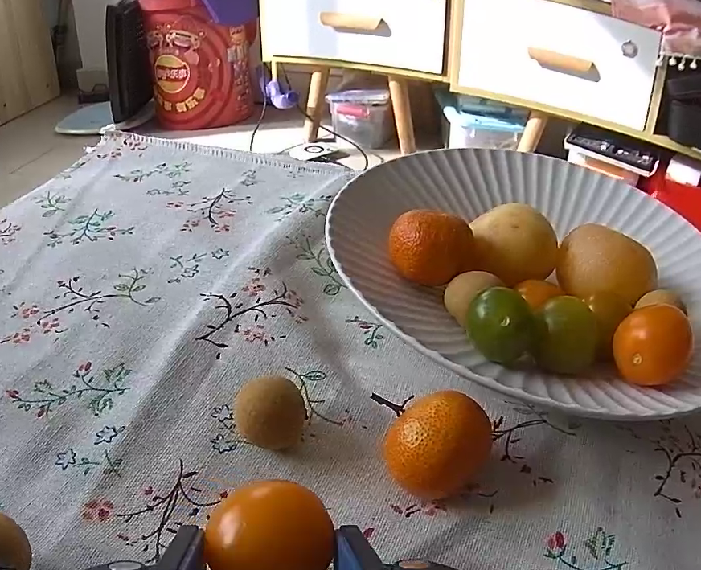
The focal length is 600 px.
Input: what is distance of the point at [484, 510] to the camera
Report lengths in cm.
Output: About 19.1 centimetres.
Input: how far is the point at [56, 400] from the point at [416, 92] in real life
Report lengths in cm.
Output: About 109.4 centimetres.
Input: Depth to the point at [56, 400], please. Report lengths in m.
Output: About 0.218 metres.
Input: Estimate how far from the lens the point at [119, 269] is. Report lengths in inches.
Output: About 11.7 inches.
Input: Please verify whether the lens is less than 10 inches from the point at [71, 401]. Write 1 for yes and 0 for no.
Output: 1
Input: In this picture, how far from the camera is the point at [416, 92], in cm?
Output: About 118.4 centimetres.
